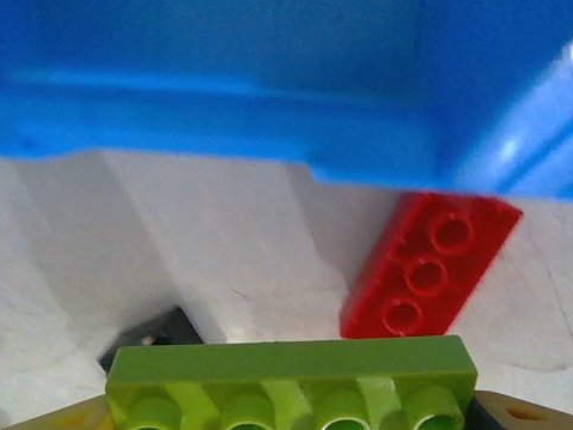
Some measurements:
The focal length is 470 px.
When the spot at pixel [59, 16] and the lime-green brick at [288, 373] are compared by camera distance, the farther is the spot at pixel [59, 16].
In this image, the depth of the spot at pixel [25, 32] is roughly 0.157 meters.
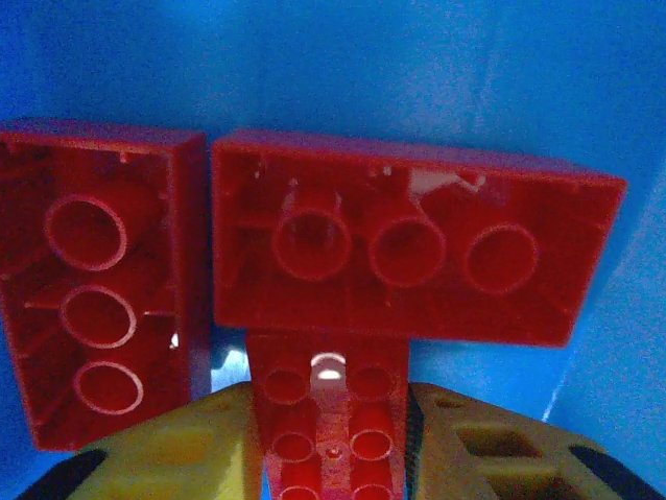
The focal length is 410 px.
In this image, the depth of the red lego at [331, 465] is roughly 0.089 meters.
